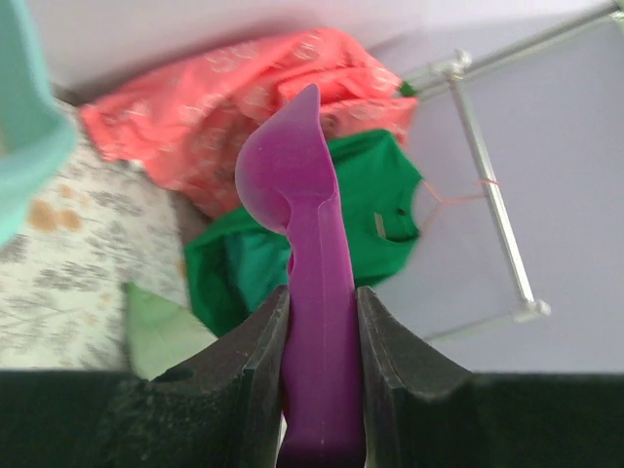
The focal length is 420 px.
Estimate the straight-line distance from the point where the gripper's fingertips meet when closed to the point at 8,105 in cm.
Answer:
30.9

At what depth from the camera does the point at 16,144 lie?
1.040 feet

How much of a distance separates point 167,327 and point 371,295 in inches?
18.05

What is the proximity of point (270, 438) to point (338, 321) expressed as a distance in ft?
0.152

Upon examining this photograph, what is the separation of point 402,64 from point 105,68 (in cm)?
55.8

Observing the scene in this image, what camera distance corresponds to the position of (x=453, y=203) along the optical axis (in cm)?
90.9

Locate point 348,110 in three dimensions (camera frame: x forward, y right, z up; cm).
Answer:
(68.3, 6.1, 20.1)

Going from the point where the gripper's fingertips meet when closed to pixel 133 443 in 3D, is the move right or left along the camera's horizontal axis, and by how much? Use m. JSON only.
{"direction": "left", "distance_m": 0.019}

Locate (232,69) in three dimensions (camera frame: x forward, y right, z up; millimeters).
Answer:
(595, -111, 231)

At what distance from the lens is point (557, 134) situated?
2.891 feet

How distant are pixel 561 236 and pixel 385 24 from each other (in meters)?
0.554

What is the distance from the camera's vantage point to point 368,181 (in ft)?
2.281

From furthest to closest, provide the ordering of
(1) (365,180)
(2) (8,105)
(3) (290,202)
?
(1) (365,180), (2) (8,105), (3) (290,202)

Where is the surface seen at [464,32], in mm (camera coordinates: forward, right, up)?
(826, 307, 405)

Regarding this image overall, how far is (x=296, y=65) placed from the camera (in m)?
0.624

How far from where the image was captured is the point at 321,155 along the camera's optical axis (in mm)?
184

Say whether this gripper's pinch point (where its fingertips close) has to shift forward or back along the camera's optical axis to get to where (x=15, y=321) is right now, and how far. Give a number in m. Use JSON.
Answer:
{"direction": "forward", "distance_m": 0.251}

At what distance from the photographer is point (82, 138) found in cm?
59.0

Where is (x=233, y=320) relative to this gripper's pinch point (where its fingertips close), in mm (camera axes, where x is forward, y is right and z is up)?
(598, -142, -133)

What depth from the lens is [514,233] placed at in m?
0.874

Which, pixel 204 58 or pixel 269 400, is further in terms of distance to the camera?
pixel 204 58

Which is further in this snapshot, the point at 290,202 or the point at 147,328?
the point at 147,328

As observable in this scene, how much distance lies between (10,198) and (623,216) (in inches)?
39.26

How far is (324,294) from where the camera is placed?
0.135m

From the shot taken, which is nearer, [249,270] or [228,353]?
[228,353]

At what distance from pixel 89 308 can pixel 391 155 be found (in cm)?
47.0

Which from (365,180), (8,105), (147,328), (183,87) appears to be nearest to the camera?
(8,105)
